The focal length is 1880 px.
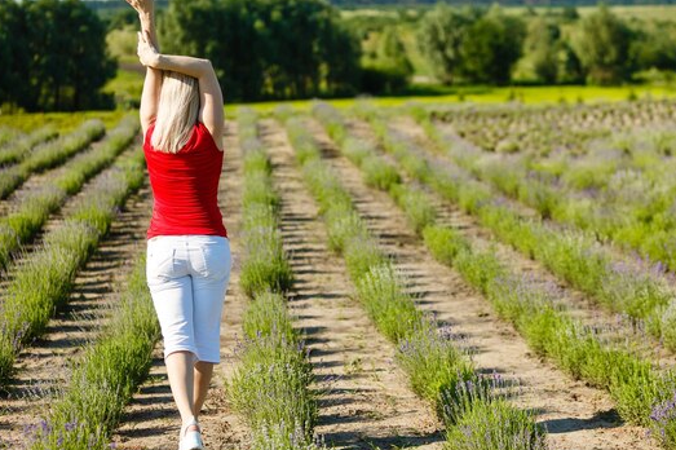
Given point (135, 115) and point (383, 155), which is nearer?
point (383, 155)

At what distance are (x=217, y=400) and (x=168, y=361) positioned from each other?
128 inches

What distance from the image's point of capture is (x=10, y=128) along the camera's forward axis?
174 feet

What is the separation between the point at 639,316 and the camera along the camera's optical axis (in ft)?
49.9

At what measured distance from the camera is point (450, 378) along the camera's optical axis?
36.2ft

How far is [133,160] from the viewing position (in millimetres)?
38092

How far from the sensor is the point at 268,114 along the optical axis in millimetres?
70408

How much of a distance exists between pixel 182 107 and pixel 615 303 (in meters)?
7.86

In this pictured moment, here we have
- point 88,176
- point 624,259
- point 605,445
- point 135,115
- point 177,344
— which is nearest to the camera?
point 177,344

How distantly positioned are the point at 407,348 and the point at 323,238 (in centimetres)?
1207

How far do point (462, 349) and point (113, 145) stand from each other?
102 ft

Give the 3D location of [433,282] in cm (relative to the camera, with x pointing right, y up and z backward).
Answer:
(97, -58, -1912)

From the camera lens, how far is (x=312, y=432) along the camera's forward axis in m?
10.4

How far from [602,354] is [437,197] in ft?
62.8

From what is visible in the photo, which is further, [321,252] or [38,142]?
[38,142]

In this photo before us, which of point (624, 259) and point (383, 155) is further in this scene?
point (383, 155)

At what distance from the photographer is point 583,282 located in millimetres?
17315

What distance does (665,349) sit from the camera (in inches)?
544

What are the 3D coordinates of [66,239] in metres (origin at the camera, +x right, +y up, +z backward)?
(-2.86, -0.16, -19.81)

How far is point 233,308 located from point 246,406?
6.41 meters

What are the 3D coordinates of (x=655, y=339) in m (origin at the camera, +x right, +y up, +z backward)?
(2.39, -0.86, -14.18)

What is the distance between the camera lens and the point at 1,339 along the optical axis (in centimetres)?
1226

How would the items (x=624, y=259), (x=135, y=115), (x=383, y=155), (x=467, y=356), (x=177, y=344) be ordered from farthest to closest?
1. (x=135, y=115)
2. (x=383, y=155)
3. (x=624, y=259)
4. (x=467, y=356)
5. (x=177, y=344)
